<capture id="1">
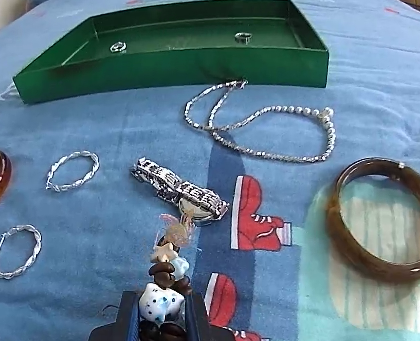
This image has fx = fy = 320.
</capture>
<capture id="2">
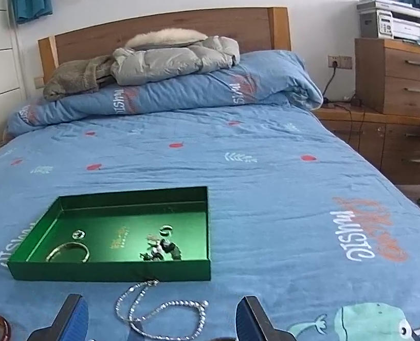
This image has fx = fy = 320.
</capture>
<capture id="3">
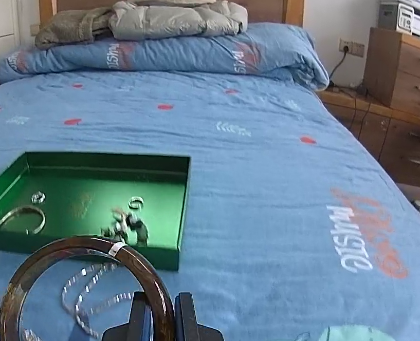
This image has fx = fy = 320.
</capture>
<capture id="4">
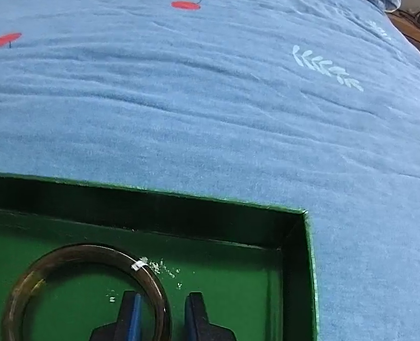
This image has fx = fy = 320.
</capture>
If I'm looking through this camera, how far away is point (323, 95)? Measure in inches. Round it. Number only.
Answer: 12
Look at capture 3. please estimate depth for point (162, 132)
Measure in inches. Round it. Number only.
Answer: 27
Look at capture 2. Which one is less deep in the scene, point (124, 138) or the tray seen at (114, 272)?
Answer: tray seen at (114, 272)
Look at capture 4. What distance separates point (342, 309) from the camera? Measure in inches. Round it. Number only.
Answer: 6
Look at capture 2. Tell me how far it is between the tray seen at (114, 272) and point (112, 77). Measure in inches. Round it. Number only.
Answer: 51
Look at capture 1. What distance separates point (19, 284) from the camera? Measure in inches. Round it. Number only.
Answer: 6
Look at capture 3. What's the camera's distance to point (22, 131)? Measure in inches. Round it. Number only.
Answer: 26
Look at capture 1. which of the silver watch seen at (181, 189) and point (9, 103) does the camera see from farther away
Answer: point (9, 103)
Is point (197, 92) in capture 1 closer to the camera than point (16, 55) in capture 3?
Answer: yes
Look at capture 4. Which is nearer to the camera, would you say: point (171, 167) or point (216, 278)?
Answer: point (216, 278)
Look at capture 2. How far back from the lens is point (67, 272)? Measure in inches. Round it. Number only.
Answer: 15
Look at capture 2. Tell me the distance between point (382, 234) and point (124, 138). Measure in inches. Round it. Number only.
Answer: 35
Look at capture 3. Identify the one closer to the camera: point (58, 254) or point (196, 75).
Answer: point (58, 254)
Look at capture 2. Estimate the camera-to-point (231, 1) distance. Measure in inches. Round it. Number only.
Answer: 69
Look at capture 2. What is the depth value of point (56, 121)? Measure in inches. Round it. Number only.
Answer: 57
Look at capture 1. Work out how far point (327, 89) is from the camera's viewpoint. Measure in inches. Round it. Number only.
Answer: 10
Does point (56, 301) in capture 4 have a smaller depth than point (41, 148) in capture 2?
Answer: yes
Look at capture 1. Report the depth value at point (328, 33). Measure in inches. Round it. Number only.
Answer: 15
